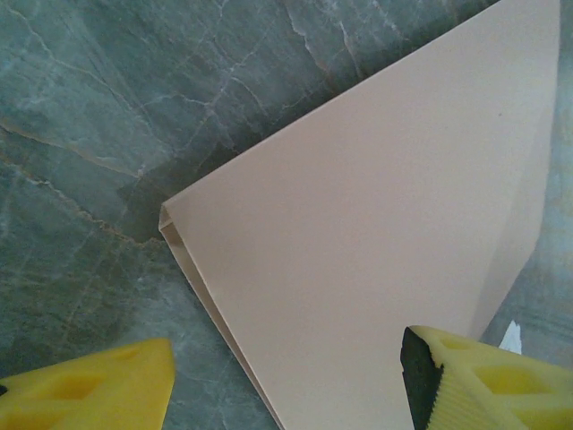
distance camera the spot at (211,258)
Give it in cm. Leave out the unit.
11.5
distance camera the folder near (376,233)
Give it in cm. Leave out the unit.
17.2
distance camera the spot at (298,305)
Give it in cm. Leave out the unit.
14.4
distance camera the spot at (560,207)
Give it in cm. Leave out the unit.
39.9
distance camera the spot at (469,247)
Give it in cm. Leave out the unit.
25.3
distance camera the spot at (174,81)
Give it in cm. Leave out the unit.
10.2
